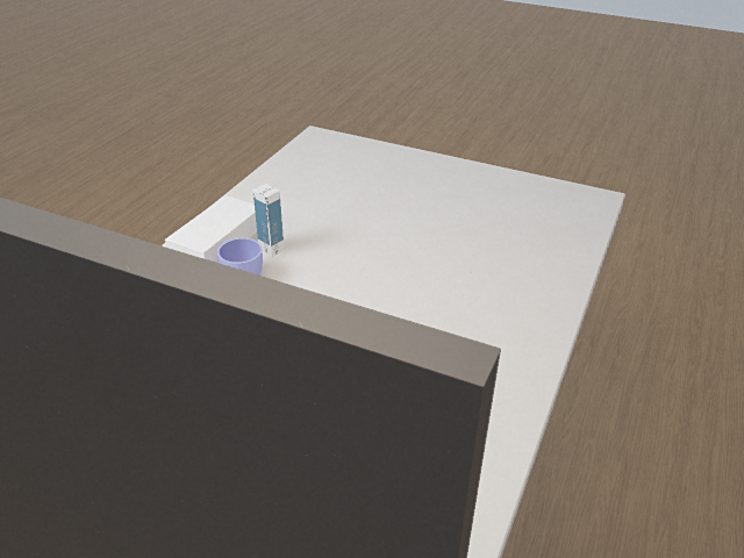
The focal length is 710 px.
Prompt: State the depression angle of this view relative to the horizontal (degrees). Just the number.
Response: 37

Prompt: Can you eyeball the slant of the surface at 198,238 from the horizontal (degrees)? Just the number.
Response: 0

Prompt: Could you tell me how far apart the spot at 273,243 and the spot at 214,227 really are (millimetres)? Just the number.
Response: 93

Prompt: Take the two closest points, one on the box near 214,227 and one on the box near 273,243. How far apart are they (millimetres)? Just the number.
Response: 29

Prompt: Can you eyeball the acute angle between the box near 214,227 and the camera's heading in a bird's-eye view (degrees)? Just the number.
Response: 28

